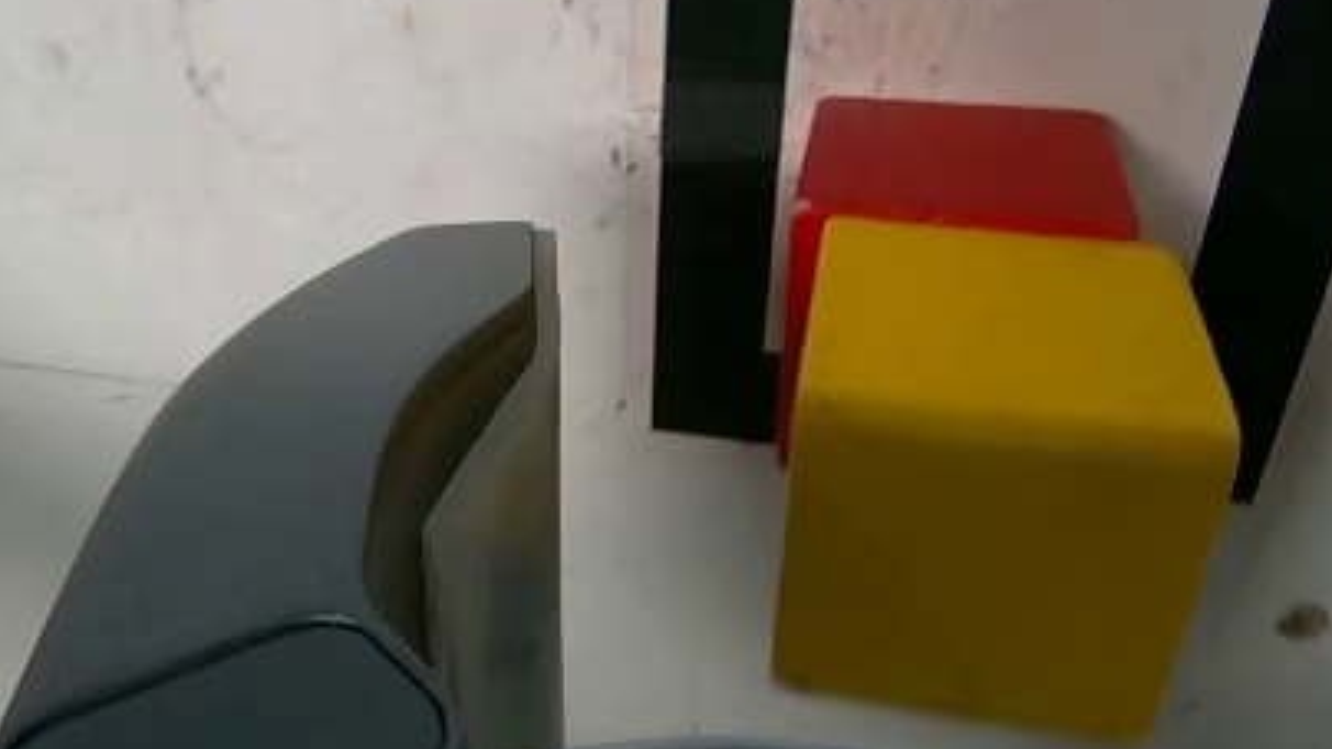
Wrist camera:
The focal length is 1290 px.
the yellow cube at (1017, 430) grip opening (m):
0.04
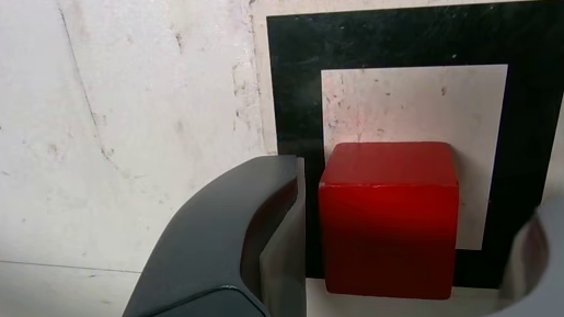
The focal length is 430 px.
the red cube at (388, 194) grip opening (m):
0.04
